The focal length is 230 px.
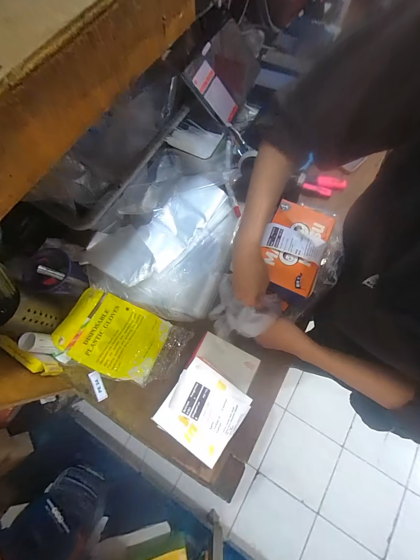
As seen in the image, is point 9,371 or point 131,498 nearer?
point 9,371

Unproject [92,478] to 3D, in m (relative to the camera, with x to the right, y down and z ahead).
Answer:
(-0.479, 0.814, 0.933)

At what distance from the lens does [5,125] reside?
0.16 meters

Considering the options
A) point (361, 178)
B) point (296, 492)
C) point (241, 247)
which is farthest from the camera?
point (296, 492)

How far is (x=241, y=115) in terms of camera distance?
67.9cm

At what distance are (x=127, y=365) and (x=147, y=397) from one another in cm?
7.3

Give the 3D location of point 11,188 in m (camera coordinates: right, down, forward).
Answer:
(-0.164, -0.075, 0.188)

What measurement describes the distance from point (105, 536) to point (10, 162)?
130.7cm

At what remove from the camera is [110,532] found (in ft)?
2.91

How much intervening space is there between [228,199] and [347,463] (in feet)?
4.50

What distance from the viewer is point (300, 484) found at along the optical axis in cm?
107.0

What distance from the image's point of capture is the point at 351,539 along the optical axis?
1044 millimetres

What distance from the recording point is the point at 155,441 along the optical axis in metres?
0.42

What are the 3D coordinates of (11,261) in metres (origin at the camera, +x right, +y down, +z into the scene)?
(-0.463, -0.044, 0.531)

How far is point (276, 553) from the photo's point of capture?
0.99 meters

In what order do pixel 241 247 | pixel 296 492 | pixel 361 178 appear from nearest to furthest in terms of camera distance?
pixel 241 247, pixel 361 178, pixel 296 492

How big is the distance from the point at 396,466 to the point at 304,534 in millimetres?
527

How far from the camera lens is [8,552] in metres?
0.77

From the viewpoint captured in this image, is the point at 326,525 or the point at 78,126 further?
the point at 326,525

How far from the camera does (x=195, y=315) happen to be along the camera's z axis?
1.627ft

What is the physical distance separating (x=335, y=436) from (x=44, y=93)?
1.52 metres

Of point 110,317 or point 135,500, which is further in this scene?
point 135,500

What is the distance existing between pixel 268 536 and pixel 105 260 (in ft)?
4.58
